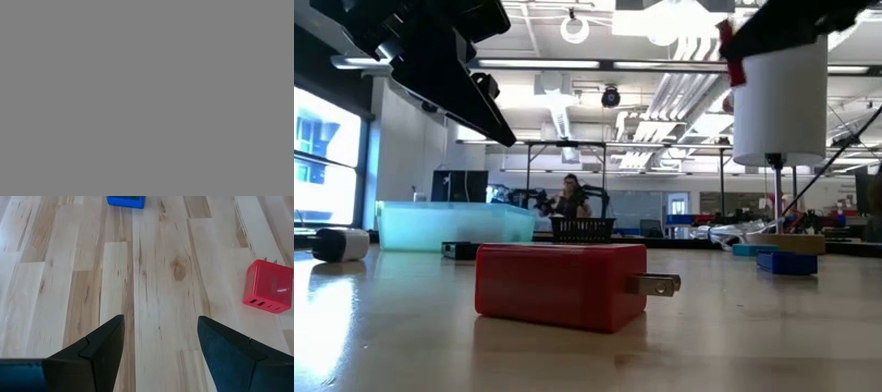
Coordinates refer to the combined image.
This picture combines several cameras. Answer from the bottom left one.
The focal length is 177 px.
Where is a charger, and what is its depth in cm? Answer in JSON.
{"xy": [268, 286], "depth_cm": 21.2}
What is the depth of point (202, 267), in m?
0.255
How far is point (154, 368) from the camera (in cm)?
20.2
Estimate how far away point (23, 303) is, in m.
0.237
